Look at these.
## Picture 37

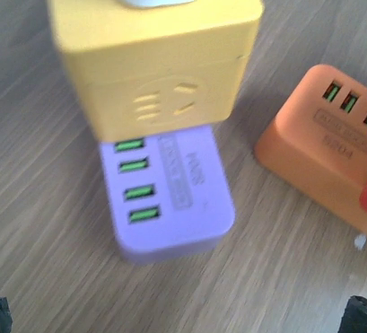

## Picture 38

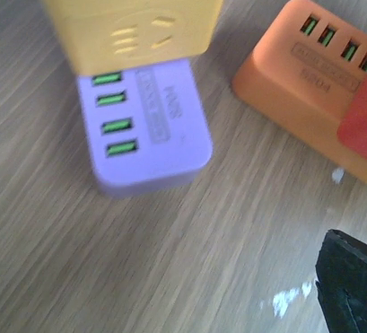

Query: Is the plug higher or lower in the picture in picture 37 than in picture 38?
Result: Lower.
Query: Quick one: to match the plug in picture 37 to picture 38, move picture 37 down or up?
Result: Up.
